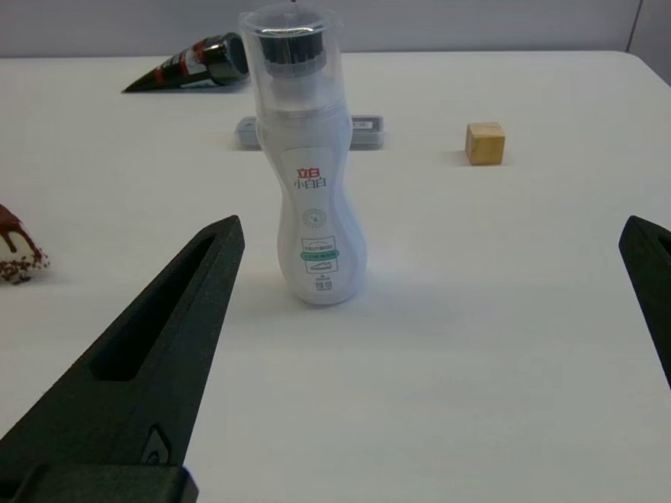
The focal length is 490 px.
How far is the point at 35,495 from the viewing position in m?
0.066

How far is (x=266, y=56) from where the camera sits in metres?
0.234

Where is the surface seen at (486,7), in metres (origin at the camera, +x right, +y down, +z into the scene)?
(0.202, -0.326, 0.637)

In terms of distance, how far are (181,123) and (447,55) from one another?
14.53 inches

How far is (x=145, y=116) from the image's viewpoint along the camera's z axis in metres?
0.588

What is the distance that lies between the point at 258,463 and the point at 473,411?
0.398 ft

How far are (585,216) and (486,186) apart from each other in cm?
8.9

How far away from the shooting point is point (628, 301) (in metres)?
0.322

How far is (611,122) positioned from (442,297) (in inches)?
12.97

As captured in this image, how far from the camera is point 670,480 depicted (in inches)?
9.18

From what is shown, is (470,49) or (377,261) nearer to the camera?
(377,261)

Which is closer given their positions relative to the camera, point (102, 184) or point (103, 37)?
point (102, 184)

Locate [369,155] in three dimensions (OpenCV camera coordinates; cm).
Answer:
(3.5, -9.6, 48.8)

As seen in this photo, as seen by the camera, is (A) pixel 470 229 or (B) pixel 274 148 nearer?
(B) pixel 274 148

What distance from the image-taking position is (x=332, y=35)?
0.236m

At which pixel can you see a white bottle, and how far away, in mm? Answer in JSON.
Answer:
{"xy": [311, 174], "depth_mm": 271}

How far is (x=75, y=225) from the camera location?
43.6 cm

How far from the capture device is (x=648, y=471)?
238 millimetres
